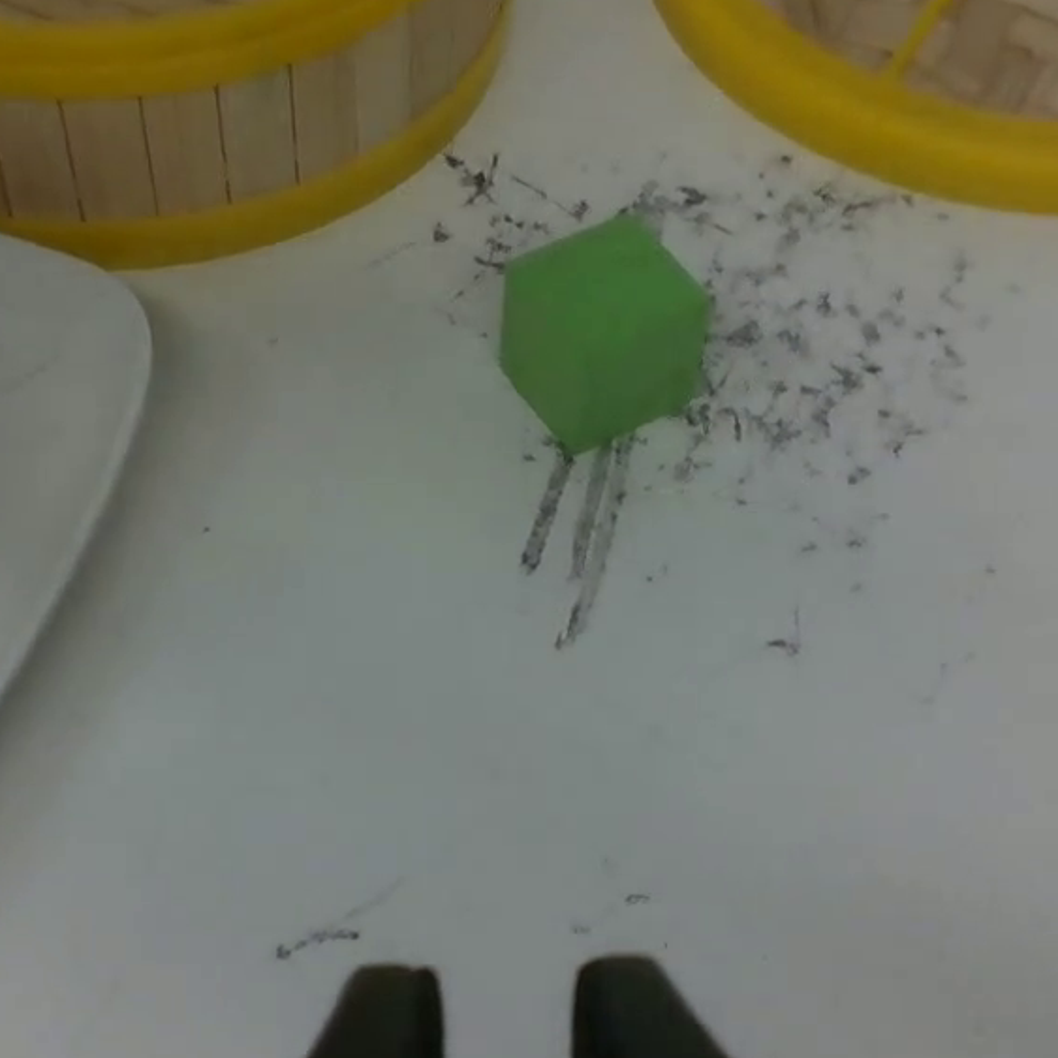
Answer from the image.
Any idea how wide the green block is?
around 0.051 m
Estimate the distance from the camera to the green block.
around 0.375 m
